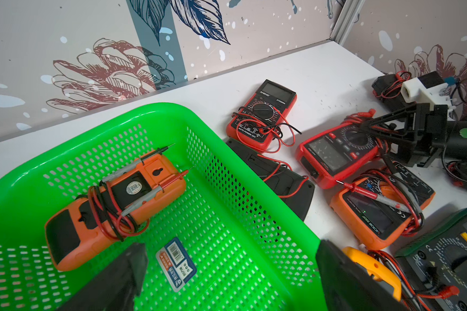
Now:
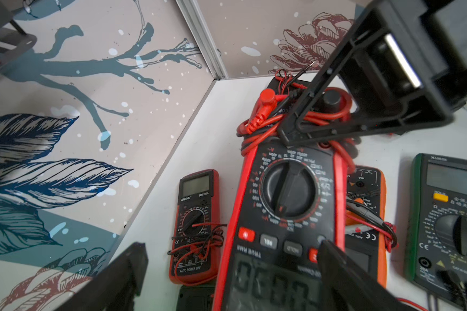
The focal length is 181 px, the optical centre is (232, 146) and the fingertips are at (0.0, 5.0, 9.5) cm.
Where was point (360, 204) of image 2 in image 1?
[412, 191]
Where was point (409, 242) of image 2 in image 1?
[419, 240]
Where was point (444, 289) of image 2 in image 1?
[423, 274]
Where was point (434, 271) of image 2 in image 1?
[424, 263]
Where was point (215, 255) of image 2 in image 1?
[270, 138]
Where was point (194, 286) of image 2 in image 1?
[243, 144]
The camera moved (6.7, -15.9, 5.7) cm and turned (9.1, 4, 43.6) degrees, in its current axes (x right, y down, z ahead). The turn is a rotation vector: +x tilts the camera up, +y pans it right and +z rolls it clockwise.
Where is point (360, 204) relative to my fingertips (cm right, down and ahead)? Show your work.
In image 1: (412, 191)
Lens distortion: small
Without the rotation = (412, 191) rotated by (-9.1, -4, -43.6) degrees = (381, 90)
Shift in y = 90 - 204 = -114 px
Pixels from centre = 90 - 146 = -56 px
Depth = (focal length * move down - pixels from centre * move ahead) / shift = (181 * (-15.9) - (-56) * 5.7) / (-114) = (-2877.9 - (-319.2)) / (-114) = -2558.7 / (-114) = 22.4 cm
Right of the camera: about 15.9 cm
Down from the camera: about 6.7 cm
From the fingertips = (right, down, depth) - fingertips = (15.9, 6.7, 22.4) - (0.0, 5.0, 9.5) = (15.9, 1.7, 12.9) cm
Between the fingers? no
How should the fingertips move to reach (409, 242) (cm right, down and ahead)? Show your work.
In image 1: (419, 240)
Lens distortion: small
Without the rotation = (419, 240) rotated by (-9.1, -4, -43.6) degrees = (422, 118)
Shift in y = 118 - 242 = -124 px
Pixels from centre = 118 - 146 = -28 px
Depth = (focal length * move down - pixels from centre * move ahead) / shift = (181 * (-15.9) - (-28) * 5.7) / (-124) = (-2877.9 - (-159.6)) / (-124) = -2718.3 / (-124) = 21.9 cm
Right of the camera: about 21.6 cm
Down from the camera: about 11.0 cm
From the fingertips = (right, down, depth) - fingertips = (21.6, 11.0, 21.9) - (0.0, 5.0, 9.5) = (21.6, 6.0, 12.4) cm
Between the fingers? no
